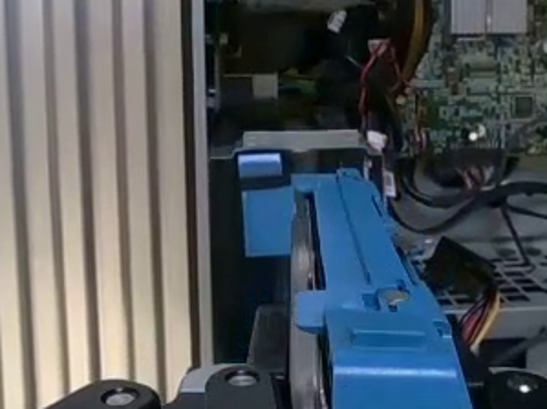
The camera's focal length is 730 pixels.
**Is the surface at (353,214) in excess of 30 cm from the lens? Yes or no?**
No

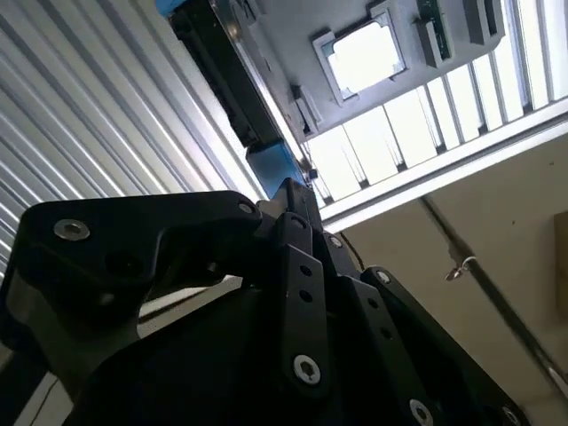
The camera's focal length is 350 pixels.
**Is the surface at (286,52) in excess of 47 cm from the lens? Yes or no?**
No

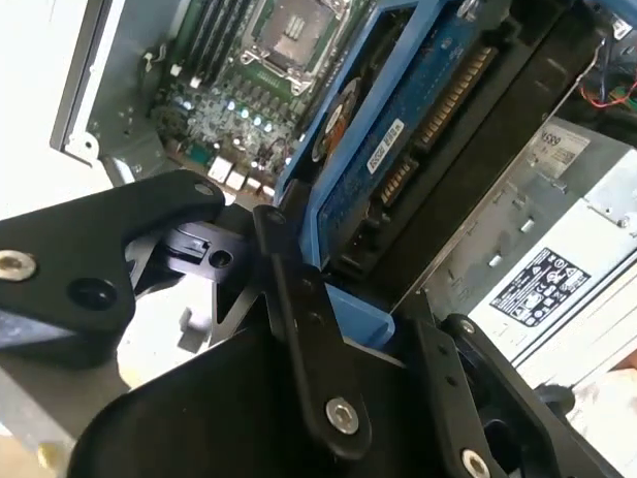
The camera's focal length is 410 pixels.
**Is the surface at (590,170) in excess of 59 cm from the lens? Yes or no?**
No

